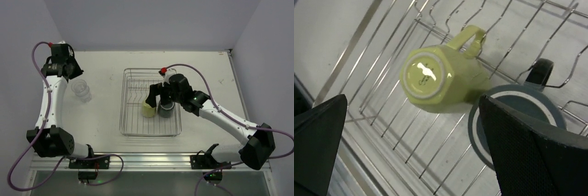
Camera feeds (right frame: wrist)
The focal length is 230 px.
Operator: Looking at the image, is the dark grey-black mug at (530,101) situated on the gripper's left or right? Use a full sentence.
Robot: Horizontally, the dark grey-black mug at (530,101) is offset from the gripper to the right.
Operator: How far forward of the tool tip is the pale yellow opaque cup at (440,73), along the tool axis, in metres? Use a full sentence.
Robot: The approach depth from the fingertips to the pale yellow opaque cup at (440,73) is about 0.051m.
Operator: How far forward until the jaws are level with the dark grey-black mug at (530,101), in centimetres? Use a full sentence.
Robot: For the fingertips to be even with the dark grey-black mug at (530,101), the arm must advance 1.7cm.
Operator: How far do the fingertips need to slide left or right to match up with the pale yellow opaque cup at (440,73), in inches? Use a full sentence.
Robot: The left/right gap between the gripper fingers and the pale yellow opaque cup at (440,73) measures 1.1in right.
